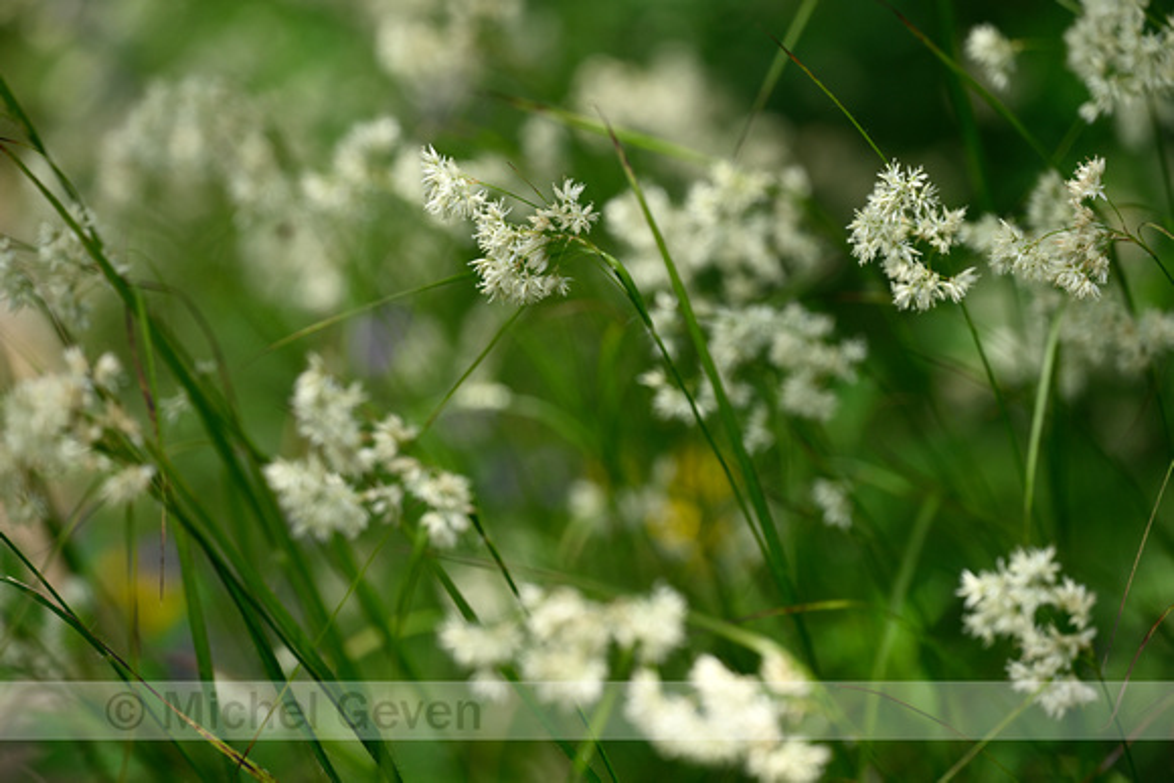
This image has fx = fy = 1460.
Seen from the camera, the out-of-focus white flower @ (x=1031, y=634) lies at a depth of 11.6 inches.
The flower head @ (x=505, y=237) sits 11.1 inches from the camera.
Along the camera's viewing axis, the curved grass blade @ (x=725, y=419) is 11.8 inches out.
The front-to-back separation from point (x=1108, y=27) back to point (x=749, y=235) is 3.1 inches.
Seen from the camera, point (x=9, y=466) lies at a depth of 13.0 inches.
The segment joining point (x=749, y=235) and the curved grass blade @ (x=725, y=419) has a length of 4.4 inches.
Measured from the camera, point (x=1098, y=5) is 12.7 inches away.
